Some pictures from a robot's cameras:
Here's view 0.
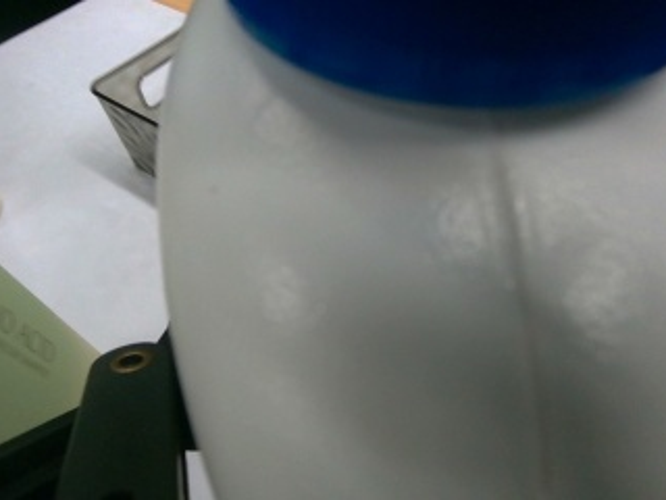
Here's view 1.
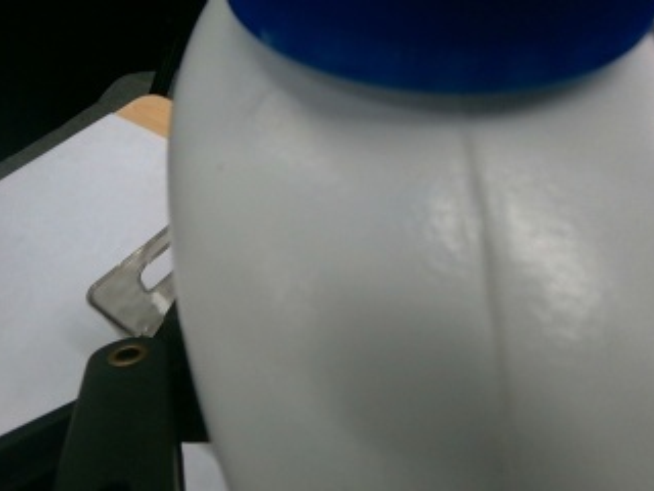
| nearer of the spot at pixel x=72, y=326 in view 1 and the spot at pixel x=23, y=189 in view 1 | the spot at pixel x=72, y=326 in view 1 |
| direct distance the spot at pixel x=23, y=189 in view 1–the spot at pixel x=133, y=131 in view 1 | 0.128 m |
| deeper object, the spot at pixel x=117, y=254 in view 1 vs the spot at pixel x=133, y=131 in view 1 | the spot at pixel x=133, y=131 in view 1 |
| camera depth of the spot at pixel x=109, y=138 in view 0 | 0.397 m |
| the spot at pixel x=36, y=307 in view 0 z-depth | 0.168 m |
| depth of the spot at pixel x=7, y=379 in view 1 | 0.324 m |
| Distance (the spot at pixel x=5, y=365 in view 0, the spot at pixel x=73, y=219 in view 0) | 0.228 m |
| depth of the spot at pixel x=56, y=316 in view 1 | 0.357 m |
